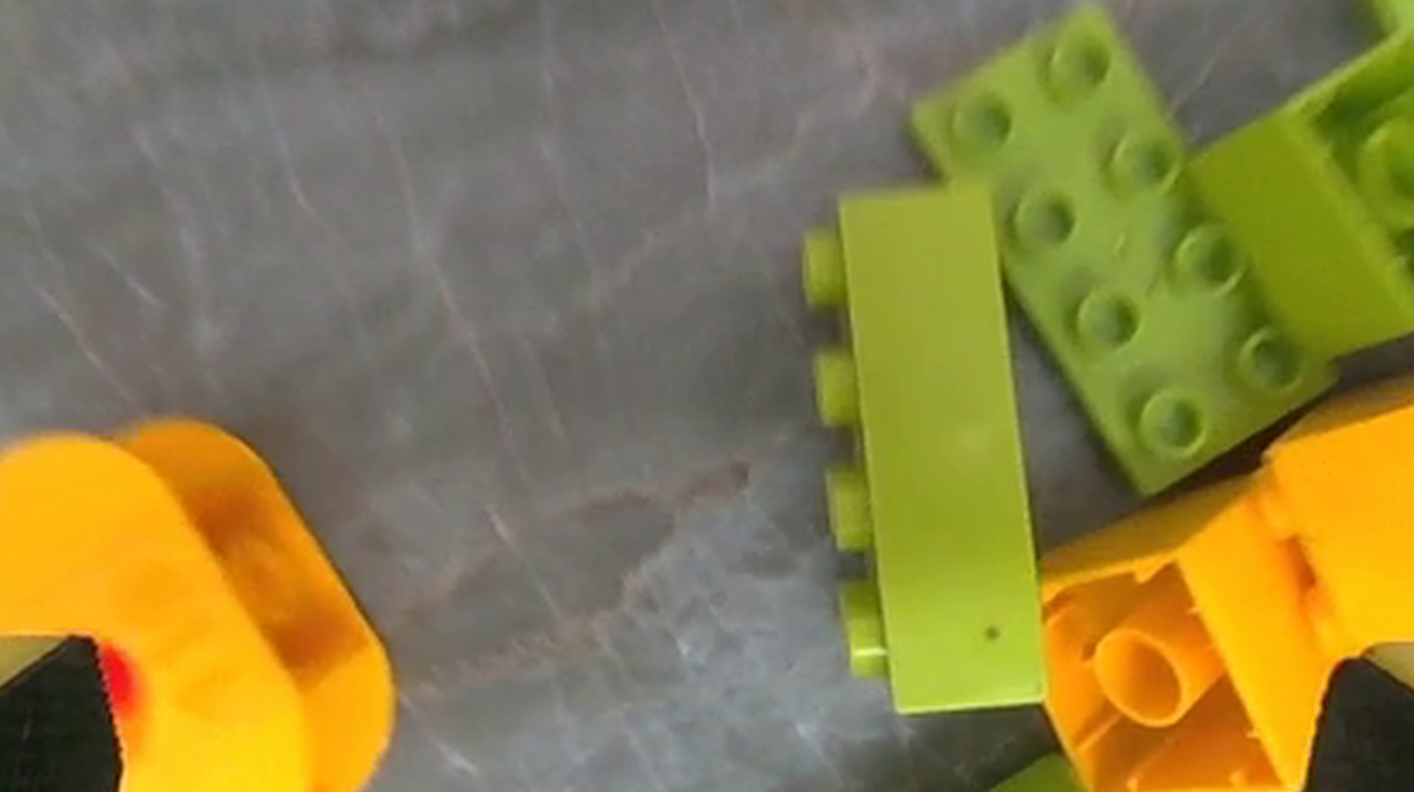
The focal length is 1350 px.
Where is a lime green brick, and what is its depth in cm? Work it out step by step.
Location: (930, 496)
Edges: (890, 191), (955, 706)
Span in the image = sqrt((955 - 890)^2 + (706 - 191)^2) = 519 px
Real span ≈ 6.3 cm
Depth = focal length * real span / span in the image = 1350 * 6.3 / 519 = 16.4 cm
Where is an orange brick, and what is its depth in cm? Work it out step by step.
Location: (1186, 663)
Edges: (1051, 706), (1307, 621)
Span in the image = sqrt((1307 - 1051)^2 + (706 - 621)^2) = 270 px
Real span ≈ 3.6 cm
Depth = focal length * real span / span in the image = 1350 * 3.6 / 270 = 18.0 cm
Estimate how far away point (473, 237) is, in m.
0.203
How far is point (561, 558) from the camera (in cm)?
19.7
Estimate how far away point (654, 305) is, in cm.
20.1
